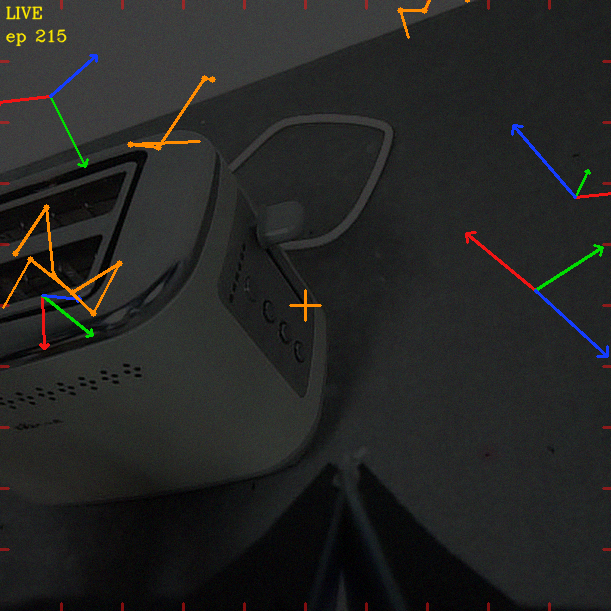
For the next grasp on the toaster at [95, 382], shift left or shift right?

Left.

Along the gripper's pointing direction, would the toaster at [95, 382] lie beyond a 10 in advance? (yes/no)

No.

